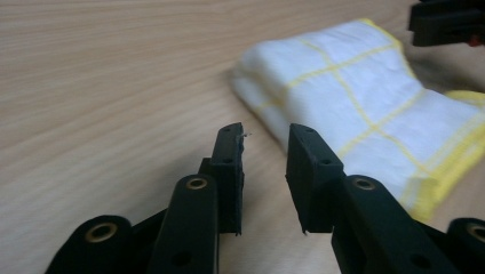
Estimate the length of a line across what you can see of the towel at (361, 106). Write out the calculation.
True size ≈ 14.4 cm
Edges: (261, 42), (464, 173)
Apparent size = √((464 − 261)² + (173 − 42)²) = 242 px
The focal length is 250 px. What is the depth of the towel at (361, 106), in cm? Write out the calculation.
Distance from the camera = focal length × true size / apparent size = 250 × 14.4 / 242 = 14.9 cm
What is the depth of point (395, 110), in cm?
16.4
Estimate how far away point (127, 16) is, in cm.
17.4
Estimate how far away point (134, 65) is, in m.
0.150
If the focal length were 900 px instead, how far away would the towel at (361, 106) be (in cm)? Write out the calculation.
Distance from the camera = focal length × true size / apparent size = 900 × 14.4 / 242 = 53.6 cm
